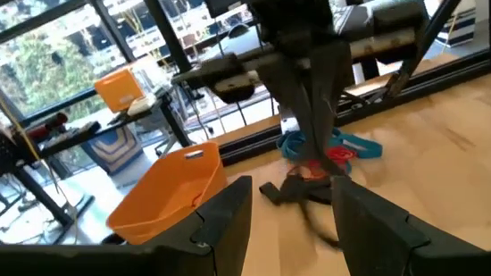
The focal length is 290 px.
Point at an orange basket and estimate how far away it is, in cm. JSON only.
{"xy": [183, 179], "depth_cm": 59.4}
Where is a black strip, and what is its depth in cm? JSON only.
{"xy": [58, 12], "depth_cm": 295.1}
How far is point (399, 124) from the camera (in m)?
0.500
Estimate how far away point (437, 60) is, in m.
0.649
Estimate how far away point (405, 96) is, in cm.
54.8
